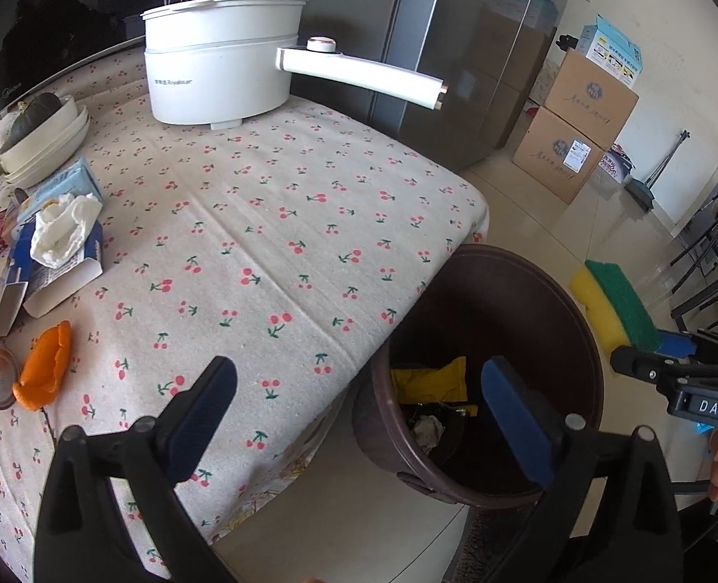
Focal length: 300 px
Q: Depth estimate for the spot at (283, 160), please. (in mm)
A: 287 mm
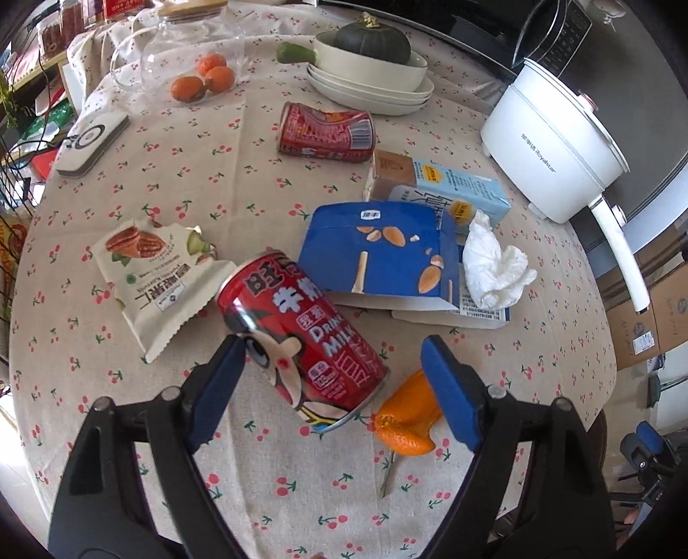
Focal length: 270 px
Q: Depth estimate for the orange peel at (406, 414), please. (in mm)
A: 130 mm
